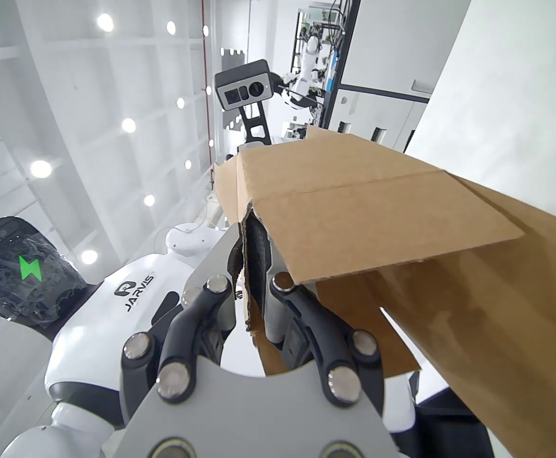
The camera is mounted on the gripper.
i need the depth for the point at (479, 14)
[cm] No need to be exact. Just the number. 40
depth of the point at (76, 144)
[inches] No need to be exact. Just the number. 116
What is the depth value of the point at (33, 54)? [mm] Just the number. 2229
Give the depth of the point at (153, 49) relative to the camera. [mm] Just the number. 3899
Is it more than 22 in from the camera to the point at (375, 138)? yes
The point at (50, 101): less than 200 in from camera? yes
